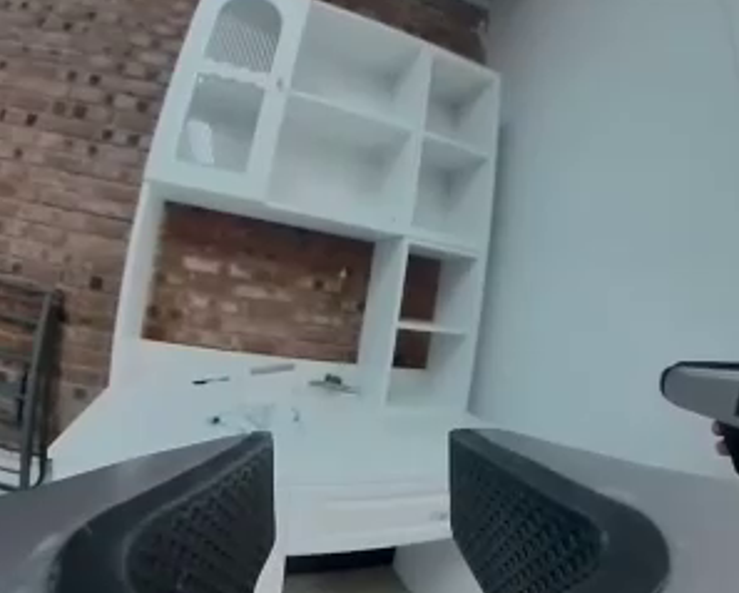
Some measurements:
pixel column 628, row 377 z distance from camera: 87.8cm
foreground pick, pixel column 608, row 509 vs pixel column 289, row 93: pixel column 608, row 509
Euclidean distance pixel column 603, row 143 to pixel column 314, row 429: 114.3cm
pixel column 314, row 429 vs pixel column 386, row 484 farther: pixel column 314, row 429
depth of pixel column 197, row 36: 78.9cm
depth at pixel column 603, row 143: 98.6cm
pixel column 608, row 509 → pixel column 289, row 93 length: 106.5cm
